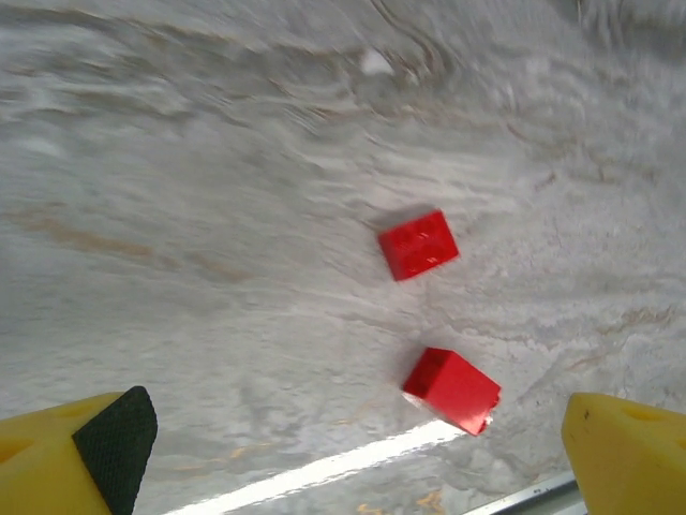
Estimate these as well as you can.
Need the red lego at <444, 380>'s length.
5 centimeters

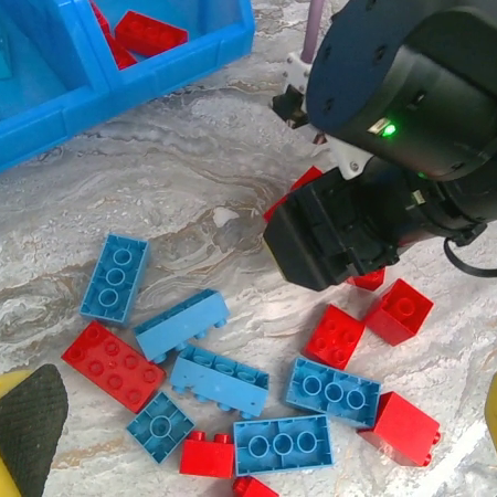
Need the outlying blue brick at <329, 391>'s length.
6 centimeters

